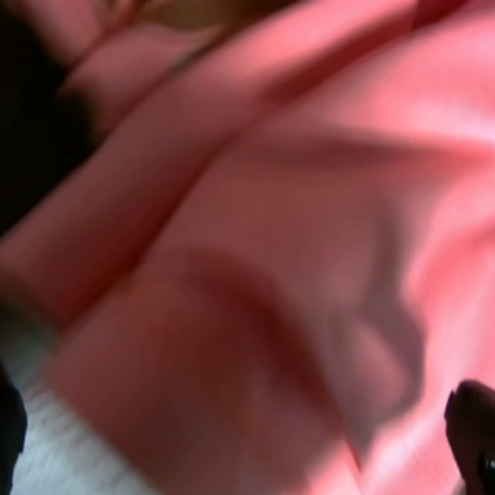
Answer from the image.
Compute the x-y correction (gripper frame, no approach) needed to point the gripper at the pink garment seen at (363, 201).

1.4 inches right, then 1.2 inches up

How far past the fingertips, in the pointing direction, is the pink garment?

Approximately 1.8 inches

